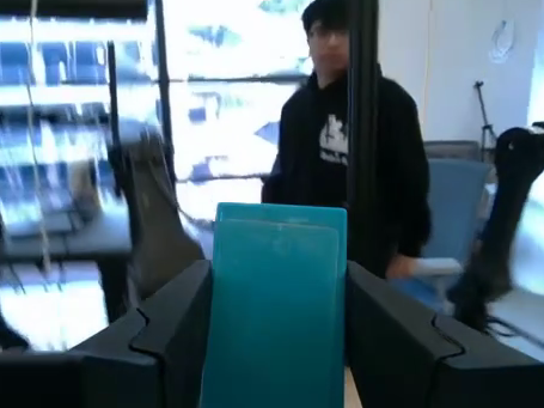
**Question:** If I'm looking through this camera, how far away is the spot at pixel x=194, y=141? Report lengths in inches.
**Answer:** 121.2 inches

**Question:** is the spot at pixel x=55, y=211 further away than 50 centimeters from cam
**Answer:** yes

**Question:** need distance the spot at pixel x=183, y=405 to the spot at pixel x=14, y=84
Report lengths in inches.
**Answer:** 134.4 inches

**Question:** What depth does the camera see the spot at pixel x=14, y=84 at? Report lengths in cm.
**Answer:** 273.8 centimeters

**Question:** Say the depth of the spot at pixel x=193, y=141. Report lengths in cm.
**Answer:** 307.5 centimeters

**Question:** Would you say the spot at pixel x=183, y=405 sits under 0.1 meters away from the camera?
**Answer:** yes

